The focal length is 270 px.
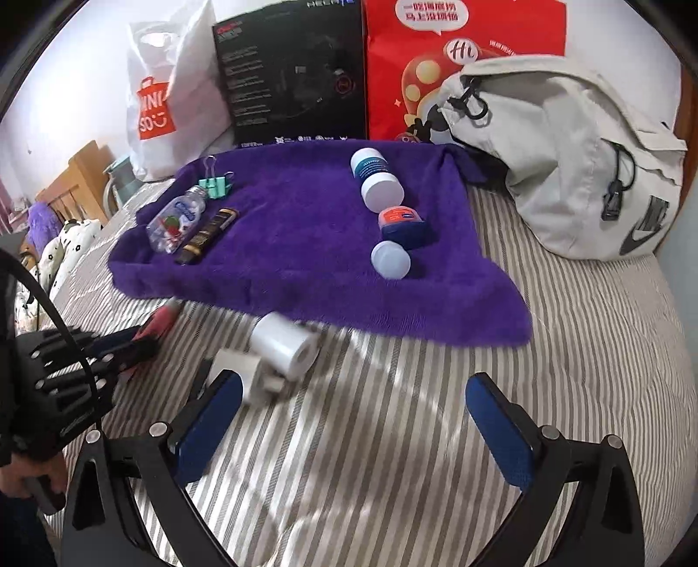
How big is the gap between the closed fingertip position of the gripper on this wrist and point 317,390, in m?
0.034

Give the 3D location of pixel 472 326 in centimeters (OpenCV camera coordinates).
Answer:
(7.0, 1.8, 14.8)

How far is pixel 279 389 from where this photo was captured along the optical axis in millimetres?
139

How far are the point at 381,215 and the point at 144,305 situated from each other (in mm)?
230

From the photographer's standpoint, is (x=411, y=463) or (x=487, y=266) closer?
(x=411, y=463)

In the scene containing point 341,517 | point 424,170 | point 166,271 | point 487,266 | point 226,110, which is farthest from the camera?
point 226,110

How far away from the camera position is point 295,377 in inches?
5.68

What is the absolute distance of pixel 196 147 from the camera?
12.41 inches

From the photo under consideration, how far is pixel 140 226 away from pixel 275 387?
0.239m

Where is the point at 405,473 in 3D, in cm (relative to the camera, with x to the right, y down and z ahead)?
(2.7, 9.3, 11.7)

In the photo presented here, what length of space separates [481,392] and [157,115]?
18.39 inches

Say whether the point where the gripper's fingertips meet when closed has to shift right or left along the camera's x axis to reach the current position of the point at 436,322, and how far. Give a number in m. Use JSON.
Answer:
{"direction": "right", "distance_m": 0.046}

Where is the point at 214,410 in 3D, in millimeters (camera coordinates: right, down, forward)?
(-49, 40, 80)

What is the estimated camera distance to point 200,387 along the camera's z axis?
0.465ft

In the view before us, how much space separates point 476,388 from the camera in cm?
9.7

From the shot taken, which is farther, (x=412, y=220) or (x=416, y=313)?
(x=412, y=220)

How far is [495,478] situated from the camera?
0.354 feet

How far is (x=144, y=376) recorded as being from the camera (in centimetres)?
15.4

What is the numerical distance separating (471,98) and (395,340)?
212mm

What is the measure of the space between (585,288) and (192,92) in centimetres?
52.0

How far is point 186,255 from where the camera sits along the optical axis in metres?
0.206

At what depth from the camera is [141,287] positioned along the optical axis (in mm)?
184

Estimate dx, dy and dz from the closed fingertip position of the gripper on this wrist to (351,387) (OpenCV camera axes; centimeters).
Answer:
(-0.3, 1.5, 1.9)

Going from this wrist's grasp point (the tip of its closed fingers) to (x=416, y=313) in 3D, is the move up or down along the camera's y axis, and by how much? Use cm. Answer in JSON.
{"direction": "up", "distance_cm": 2.7}

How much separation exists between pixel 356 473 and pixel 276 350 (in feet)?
0.258

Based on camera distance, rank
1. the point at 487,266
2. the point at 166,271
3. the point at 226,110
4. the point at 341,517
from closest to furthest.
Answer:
the point at 341,517, the point at 487,266, the point at 166,271, the point at 226,110
